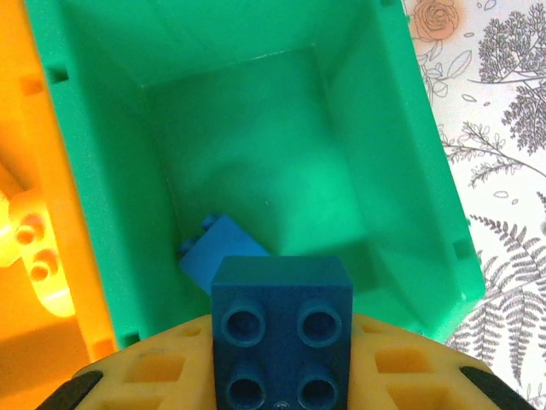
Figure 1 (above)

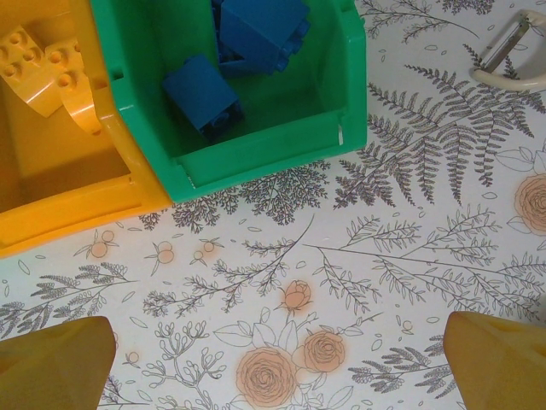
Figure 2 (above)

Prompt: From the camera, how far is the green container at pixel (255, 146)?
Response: 18.6cm

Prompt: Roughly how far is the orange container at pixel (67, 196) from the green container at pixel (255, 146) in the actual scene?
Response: 11.0cm

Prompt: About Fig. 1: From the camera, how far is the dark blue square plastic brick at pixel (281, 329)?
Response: 7.2cm

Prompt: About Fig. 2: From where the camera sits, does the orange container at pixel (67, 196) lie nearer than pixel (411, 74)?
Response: Yes

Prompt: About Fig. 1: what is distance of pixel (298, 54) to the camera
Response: 18.5cm

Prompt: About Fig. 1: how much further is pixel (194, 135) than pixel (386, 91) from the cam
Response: 6.1cm

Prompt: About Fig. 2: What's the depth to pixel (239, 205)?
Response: 22.8cm

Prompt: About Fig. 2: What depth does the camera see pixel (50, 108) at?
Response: 23.2cm

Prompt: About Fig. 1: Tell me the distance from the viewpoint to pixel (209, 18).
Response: 13.7cm

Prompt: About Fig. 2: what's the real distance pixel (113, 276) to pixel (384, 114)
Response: 21.7cm

